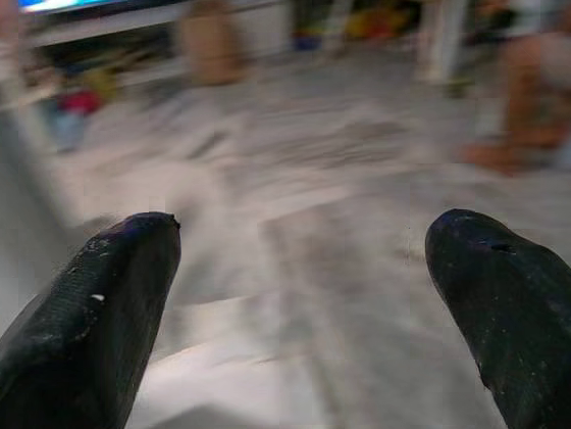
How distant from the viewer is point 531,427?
0.219 ft

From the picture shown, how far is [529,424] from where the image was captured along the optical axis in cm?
6.7

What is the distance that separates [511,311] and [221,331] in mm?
971

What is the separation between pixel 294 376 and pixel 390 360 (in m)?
0.211

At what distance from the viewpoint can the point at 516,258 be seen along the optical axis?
72mm

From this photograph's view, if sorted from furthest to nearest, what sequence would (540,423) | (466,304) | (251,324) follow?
(251,324) > (466,304) > (540,423)

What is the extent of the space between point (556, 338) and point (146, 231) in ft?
0.234

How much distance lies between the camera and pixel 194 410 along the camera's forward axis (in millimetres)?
862

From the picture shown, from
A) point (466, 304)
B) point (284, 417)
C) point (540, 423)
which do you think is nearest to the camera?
point (540, 423)

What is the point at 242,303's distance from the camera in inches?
41.01

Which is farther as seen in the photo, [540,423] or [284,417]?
[284,417]

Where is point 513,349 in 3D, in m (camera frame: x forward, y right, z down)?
(0.070, 0.039, 0.023)

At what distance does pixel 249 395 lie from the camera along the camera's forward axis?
873 millimetres

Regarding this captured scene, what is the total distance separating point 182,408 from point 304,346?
288 millimetres

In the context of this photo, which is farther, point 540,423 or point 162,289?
point 162,289

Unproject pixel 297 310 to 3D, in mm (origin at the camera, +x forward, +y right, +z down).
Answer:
(1014, 28, 233)

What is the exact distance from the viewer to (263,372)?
906mm

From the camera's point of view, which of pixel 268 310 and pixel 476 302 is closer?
pixel 476 302

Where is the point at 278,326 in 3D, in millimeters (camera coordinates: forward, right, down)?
(983, -16, 264)

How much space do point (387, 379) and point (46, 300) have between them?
36.08 inches

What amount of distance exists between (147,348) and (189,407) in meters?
0.885

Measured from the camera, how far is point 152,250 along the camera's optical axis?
8.1cm

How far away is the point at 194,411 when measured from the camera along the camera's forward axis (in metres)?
0.860
